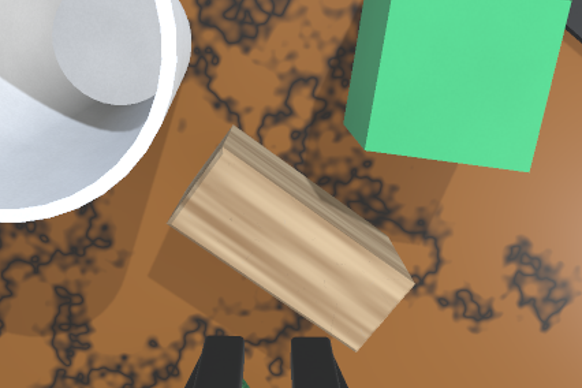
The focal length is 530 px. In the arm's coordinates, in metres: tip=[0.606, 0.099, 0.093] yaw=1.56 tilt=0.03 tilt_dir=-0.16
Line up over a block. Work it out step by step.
Block: pixel (293, 239)
Where the gripper would land: (269, 244)
Gap right in the image ≈ 0.007 m
Gap up in the image ≈ 0.002 m
Image right, in the arm's axes = (cos(yaw), sin(yaw)) = (cos(1.56), sin(1.56)) = (0.011, 1.000)
Image up, in the arm's axes = (-sin(yaw), cos(yaw)) = (-1.000, 0.011)
Move = gap right × image right + gap up × image up = 0.007 × (0.011, 1.000) + 0.002 × (-1.000, 0.011) = (-0.002, 0.007) m
Target = tip + move = (0.606, 0.099) + (-0.002, 0.007) = (0.604, 0.106) m
Length of the move = √((-0.002)² + 0.007²) = 0.007 m
Lined up before the move (within 0.02 m)? 0.007 < 0.02, so yes
